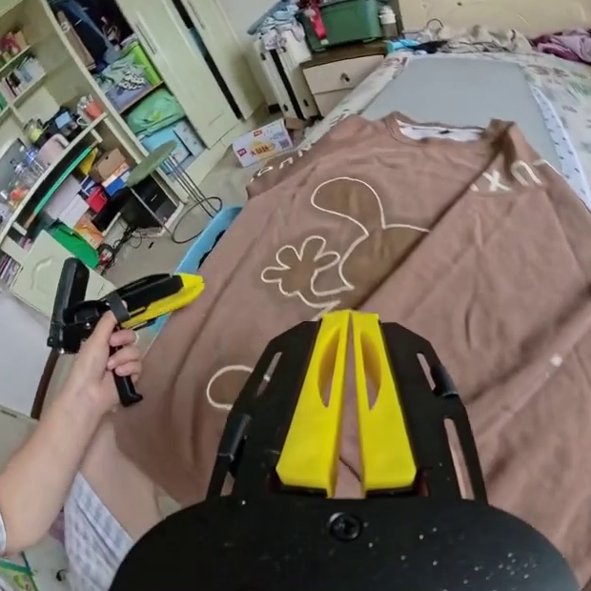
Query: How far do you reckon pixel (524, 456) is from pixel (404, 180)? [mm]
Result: Approximately 370 millimetres
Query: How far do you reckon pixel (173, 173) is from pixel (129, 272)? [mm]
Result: Approximately 749 millimetres
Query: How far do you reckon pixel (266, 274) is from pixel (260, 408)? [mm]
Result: Approximately 287 millimetres
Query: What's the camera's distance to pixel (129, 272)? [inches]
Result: Approximately 66.9 inches
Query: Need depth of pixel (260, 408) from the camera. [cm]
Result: Approximately 7.7 centimetres
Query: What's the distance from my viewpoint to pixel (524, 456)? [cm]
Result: Approximately 13.5 centimetres
